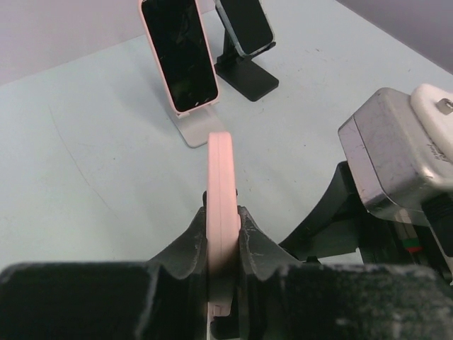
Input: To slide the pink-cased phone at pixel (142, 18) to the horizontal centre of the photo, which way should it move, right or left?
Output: right
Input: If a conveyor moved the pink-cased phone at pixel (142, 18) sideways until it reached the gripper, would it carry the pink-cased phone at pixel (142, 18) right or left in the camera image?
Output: right
